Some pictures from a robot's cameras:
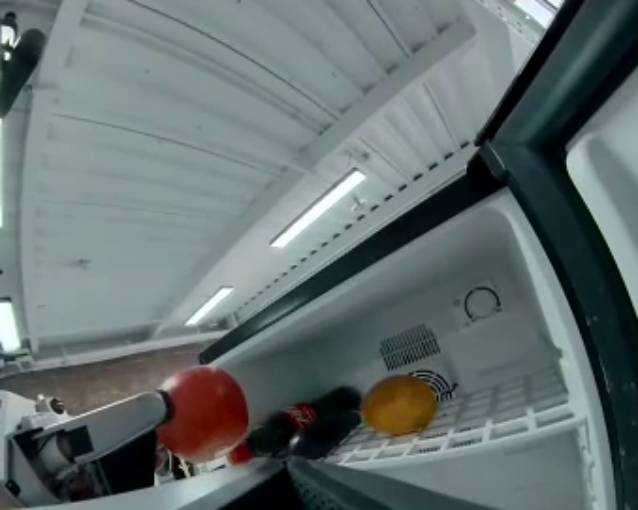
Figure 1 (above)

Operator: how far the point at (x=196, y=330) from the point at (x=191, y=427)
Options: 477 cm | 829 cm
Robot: 477 cm
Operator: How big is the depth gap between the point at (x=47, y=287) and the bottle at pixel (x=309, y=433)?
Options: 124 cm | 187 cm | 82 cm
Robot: 187 cm
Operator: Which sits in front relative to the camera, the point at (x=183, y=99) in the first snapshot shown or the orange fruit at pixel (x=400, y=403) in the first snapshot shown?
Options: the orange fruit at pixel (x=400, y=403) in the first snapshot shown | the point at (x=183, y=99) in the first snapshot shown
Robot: the orange fruit at pixel (x=400, y=403) in the first snapshot shown
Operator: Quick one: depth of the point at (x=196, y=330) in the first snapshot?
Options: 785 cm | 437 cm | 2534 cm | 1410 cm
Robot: 437 cm
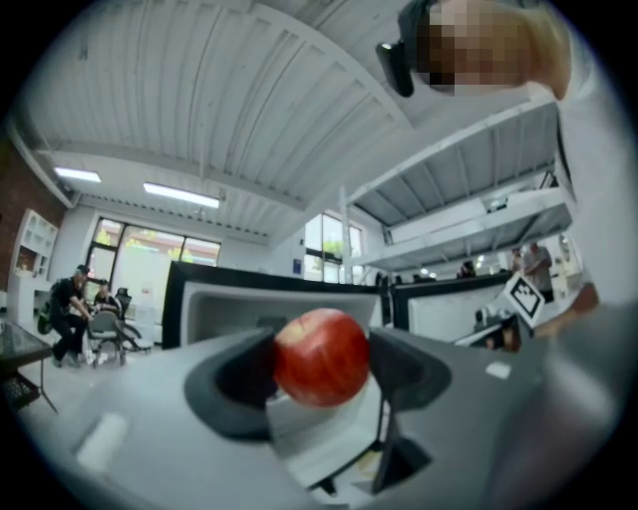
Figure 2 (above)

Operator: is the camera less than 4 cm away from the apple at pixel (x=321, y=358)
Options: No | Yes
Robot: No
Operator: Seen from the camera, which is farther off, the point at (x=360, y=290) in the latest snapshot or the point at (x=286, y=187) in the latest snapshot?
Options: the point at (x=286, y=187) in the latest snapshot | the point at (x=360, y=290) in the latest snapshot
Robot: the point at (x=286, y=187) in the latest snapshot
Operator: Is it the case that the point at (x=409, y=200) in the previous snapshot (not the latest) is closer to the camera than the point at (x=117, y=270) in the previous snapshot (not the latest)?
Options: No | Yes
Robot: No
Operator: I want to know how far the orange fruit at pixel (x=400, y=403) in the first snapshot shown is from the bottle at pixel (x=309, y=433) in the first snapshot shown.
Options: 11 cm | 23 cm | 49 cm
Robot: 11 cm
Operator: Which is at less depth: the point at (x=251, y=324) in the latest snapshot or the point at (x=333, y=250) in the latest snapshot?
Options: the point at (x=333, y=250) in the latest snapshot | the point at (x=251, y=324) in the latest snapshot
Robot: the point at (x=251, y=324) in the latest snapshot
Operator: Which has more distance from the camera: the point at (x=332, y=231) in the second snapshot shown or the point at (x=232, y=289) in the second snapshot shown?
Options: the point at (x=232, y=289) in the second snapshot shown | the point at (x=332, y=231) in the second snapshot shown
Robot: the point at (x=332, y=231) in the second snapshot shown
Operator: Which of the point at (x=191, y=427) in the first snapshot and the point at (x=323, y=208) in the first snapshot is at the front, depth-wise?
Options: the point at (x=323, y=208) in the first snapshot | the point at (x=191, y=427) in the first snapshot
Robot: the point at (x=191, y=427) in the first snapshot
